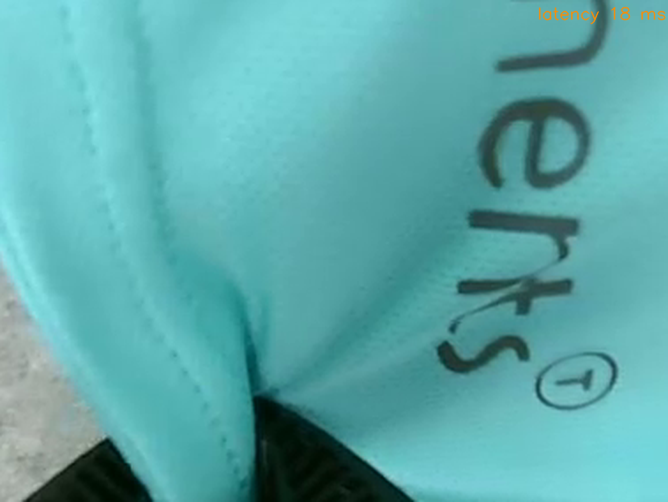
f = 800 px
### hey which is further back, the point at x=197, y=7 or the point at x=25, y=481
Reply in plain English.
Farther: the point at x=25, y=481

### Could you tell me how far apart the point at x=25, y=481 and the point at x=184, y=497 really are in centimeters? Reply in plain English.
Around 3.0 cm, point to point.

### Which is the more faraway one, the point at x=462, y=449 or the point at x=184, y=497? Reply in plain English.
The farther one is the point at x=462, y=449.

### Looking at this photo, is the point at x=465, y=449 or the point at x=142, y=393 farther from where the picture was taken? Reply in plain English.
The point at x=465, y=449 is the more distant one.

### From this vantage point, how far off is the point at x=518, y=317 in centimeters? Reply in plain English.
11.9 cm or so.

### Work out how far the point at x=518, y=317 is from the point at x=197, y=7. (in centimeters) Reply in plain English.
roughly 6.3 cm

